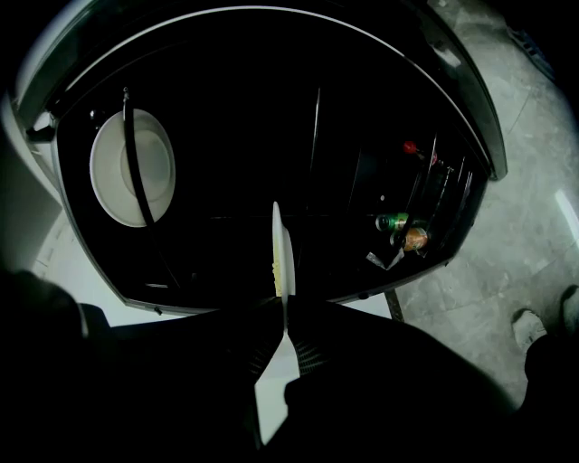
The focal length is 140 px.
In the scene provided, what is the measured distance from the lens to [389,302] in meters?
0.62

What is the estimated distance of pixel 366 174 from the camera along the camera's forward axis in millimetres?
397

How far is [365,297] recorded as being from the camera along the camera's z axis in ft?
0.79

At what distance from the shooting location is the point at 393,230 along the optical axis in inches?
13.54

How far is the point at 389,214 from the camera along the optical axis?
0.36 m

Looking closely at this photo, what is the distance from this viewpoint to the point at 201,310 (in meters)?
0.18
